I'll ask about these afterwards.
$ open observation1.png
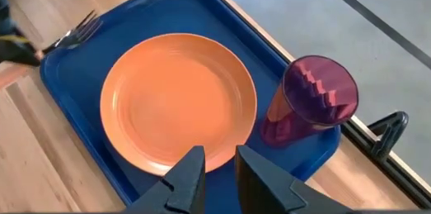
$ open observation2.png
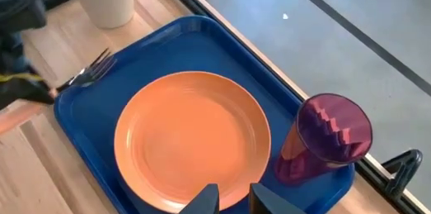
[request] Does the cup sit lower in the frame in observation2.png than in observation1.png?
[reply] yes
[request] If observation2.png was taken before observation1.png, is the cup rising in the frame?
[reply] yes
